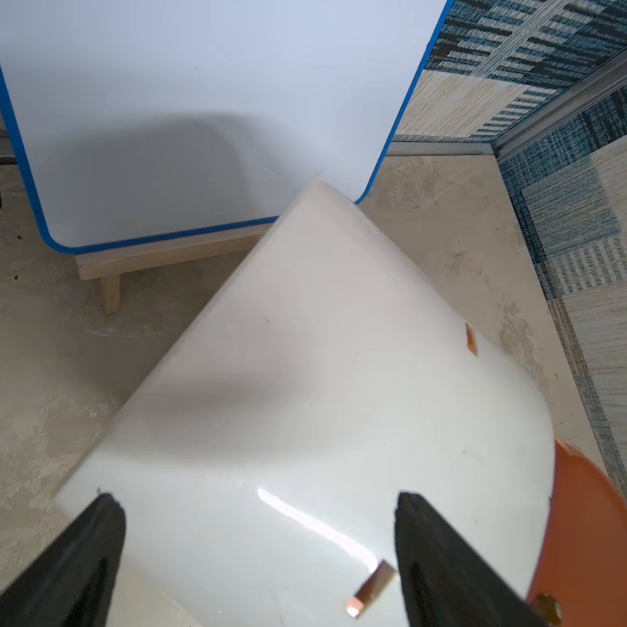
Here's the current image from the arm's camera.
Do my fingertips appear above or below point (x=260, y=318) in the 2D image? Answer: The fingertips appear below point (x=260, y=318) in the 2D image.
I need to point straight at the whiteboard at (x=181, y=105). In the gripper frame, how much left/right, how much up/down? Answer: It's 5.3 centimeters to the left and 9.1 centimeters up.
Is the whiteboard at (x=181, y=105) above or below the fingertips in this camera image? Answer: The whiteboard at (x=181, y=105) appears above the fingertips in the camera image.
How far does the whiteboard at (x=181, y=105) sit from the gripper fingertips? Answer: My estimate: 21.7 centimeters.
